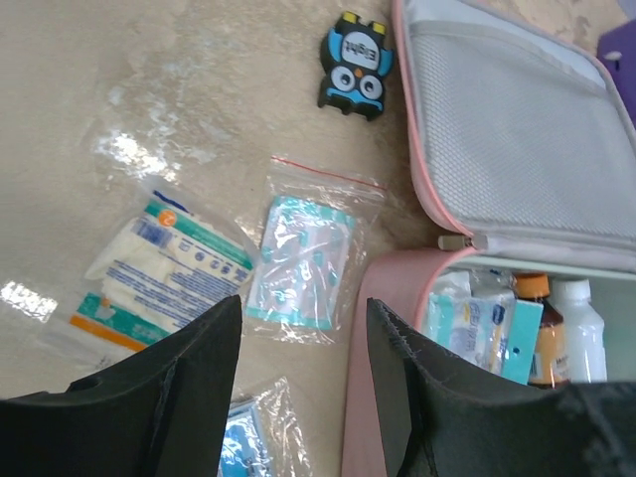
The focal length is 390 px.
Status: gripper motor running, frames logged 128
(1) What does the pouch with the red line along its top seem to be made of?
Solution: It seems to be made of clear plastic.
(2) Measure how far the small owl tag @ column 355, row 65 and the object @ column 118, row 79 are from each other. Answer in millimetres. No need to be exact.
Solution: 160
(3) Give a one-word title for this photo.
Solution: Supplies
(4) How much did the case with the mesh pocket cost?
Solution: The photo doesn't show what the case cost, so I can't tell.
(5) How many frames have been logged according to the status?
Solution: 128 frames
